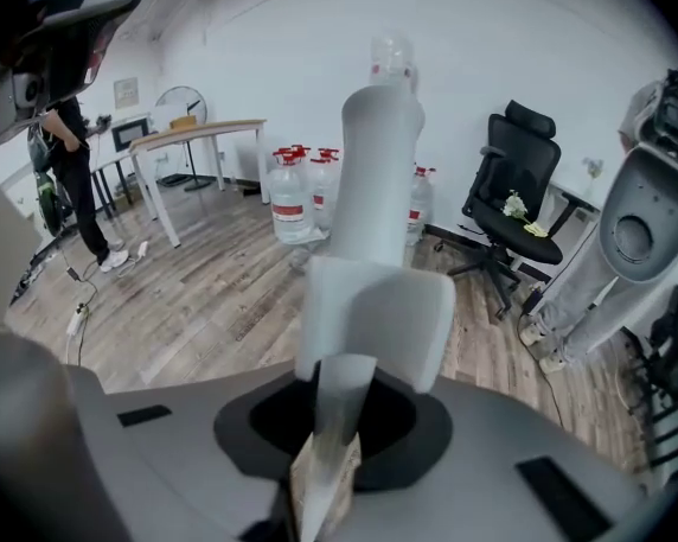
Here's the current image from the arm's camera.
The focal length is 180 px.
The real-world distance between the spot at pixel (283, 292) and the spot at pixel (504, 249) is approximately 1.180 m.
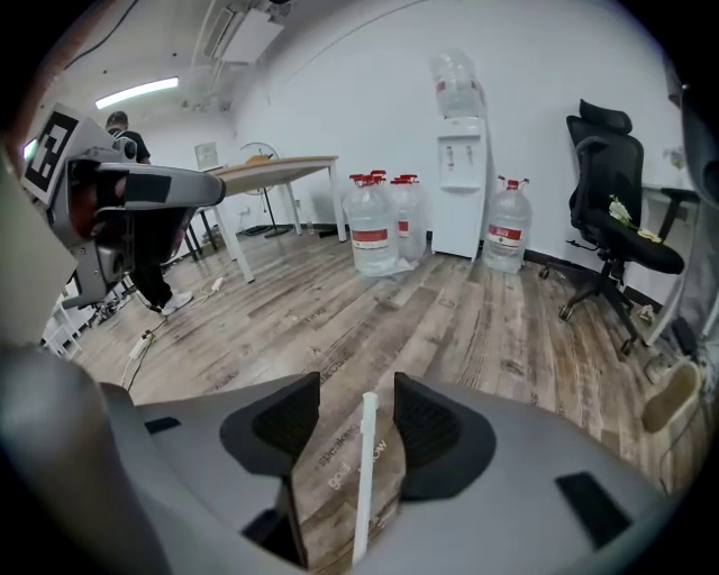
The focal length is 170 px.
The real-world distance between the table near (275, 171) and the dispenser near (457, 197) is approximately 1.165 m.
